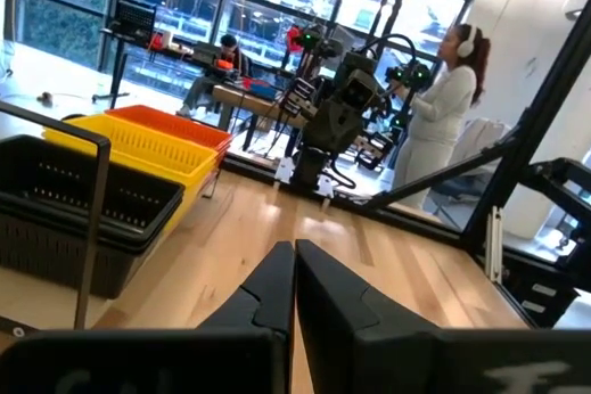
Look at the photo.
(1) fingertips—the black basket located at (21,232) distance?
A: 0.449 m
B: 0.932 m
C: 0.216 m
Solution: C
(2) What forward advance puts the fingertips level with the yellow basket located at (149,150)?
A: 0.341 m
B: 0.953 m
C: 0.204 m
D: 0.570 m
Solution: A
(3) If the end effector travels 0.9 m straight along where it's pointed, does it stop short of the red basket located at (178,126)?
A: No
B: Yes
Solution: A
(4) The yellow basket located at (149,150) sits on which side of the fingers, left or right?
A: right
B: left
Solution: B
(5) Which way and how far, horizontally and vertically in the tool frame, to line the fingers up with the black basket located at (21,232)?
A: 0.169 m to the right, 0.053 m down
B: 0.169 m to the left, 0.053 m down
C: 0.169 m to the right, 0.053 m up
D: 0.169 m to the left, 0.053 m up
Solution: B
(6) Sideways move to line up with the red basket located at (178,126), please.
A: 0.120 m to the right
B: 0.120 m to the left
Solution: B
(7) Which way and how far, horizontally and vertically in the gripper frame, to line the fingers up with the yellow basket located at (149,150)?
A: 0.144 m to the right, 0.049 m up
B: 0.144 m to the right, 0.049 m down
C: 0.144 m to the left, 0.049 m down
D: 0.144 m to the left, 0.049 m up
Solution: C
